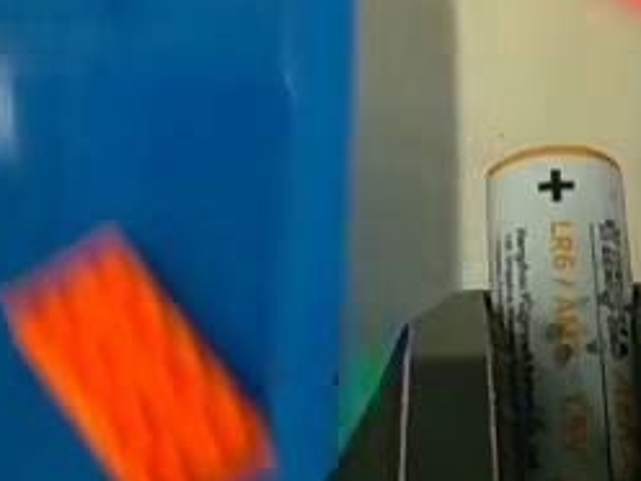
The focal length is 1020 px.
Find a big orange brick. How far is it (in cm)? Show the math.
Position in the image: (120, 358)
Endpoints: (77, 426), (199, 339)
Size in the image = √((199 - 77)² + (426 - 339)²) = 150 px
Actual size ≈ 3.1 cm
Depth = focal length · actual size / size in the image = 1020 · 3.1 / 150 = 21.1 cm
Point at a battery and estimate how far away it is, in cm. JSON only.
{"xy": [562, 280], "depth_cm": 9.3}
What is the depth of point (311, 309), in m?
0.20
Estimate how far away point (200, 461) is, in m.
0.21
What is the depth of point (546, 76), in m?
0.28
